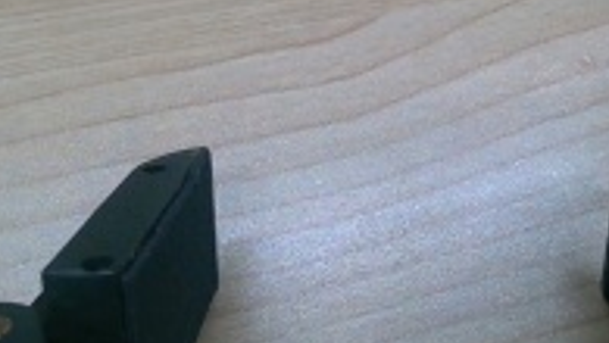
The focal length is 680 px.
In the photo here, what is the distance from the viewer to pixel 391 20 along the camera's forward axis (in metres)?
0.132

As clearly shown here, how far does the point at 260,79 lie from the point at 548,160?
2.12 inches

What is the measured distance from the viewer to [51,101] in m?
0.126

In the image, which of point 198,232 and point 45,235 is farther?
point 45,235

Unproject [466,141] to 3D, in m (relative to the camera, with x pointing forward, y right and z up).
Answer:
(0.118, 0.029, 0.005)

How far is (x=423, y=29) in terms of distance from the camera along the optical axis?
130 mm

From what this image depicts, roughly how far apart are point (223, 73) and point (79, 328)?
6.9 centimetres

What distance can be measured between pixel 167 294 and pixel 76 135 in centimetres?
5.6

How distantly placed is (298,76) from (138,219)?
5.9 centimetres

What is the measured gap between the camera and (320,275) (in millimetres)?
109

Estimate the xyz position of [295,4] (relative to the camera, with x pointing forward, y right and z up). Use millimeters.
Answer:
(135, -2, 33)

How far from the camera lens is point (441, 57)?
0.417ft

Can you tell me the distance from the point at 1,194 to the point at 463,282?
0.078 meters

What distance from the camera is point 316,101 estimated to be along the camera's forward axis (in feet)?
0.406

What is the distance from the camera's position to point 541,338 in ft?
0.334

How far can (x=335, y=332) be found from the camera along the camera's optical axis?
0.104m

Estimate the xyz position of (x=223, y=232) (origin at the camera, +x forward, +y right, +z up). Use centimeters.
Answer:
(11.3, -1.3, -1.0)

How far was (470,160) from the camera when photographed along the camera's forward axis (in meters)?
0.116

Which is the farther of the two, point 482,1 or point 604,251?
point 482,1

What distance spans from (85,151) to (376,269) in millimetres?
55

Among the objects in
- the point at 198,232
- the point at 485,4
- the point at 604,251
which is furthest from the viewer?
the point at 485,4

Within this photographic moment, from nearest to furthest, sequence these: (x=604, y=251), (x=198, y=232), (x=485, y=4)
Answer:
(x=198, y=232) → (x=604, y=251) → (x=485, y=4)

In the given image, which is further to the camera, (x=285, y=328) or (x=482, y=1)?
(x=482, y=1)
